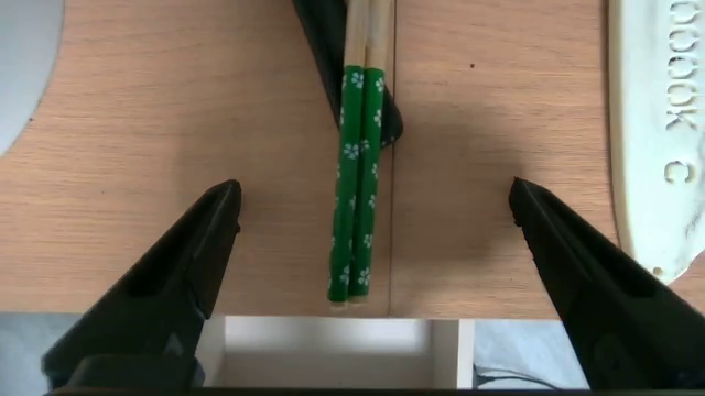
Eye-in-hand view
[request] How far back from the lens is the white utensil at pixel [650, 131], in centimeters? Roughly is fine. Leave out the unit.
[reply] 13
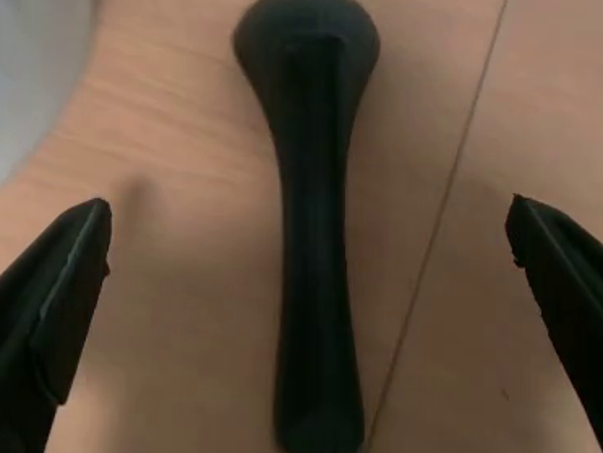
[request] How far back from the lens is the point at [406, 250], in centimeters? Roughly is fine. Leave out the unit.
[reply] 17
